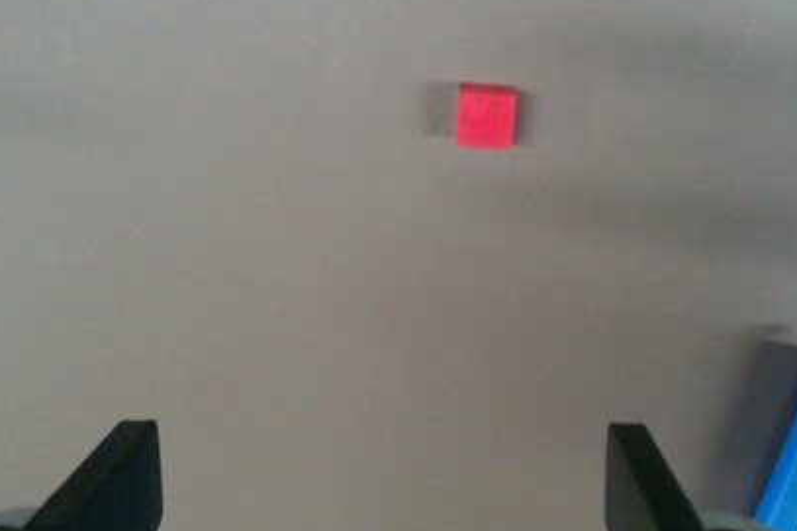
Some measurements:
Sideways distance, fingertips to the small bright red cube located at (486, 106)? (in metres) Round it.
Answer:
0.04 m right
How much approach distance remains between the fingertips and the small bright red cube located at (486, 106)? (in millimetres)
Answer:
about 312 mm
